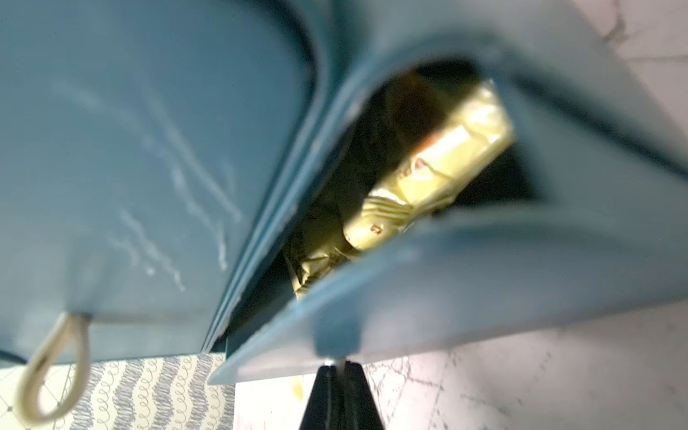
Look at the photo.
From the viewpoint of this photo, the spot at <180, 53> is 0.034 metres away.
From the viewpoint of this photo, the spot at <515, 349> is 0.085 metres away.
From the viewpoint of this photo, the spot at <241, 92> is 0.037 metres away.
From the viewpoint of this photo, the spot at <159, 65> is 0.034 metres away.
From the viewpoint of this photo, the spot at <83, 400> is 0.448 metres away.
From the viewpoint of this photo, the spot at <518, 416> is 0.082 metres away.
